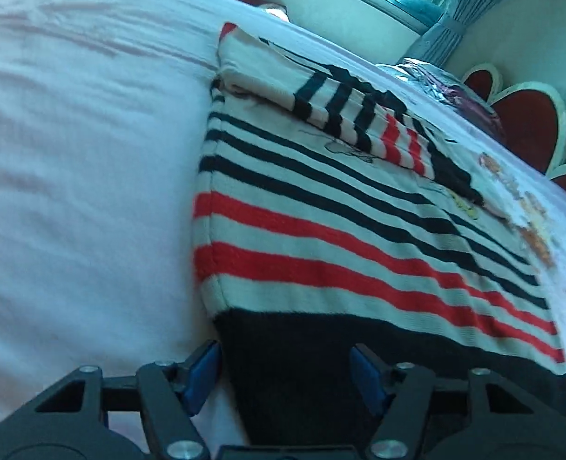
Does this frame include the bed? Answer yes or no. yes
camera to pixel (356, 24) longer than camera to pixel (452, 218)? Answer yes or no. yes
Can you see a striped sweater? Answer yes or no. yes
What's the depth to pixel (472, 134)? A rough figure will do. 767 mm
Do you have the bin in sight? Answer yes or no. no
